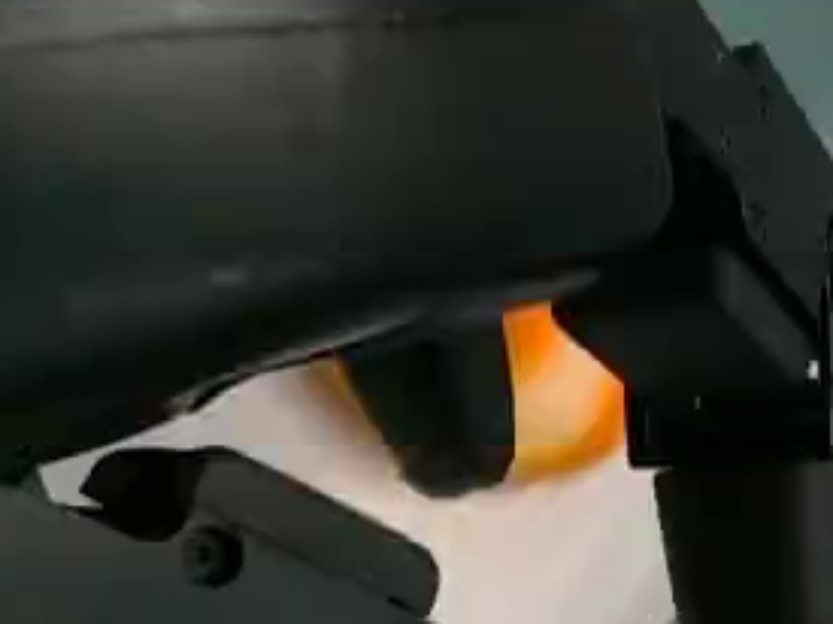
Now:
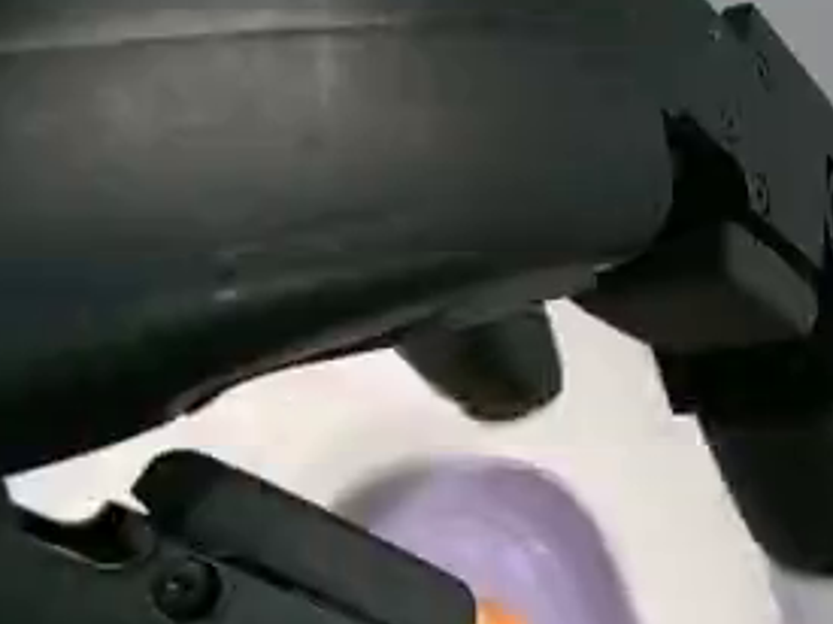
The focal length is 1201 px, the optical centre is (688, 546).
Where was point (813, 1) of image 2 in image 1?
out of view
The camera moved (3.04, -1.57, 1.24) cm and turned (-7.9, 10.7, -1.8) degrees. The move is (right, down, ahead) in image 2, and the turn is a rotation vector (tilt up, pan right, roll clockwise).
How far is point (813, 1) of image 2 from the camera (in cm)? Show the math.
Same point in image 1: out of view, so can't triangulate
Estimated depth ≈ 44.9 cm
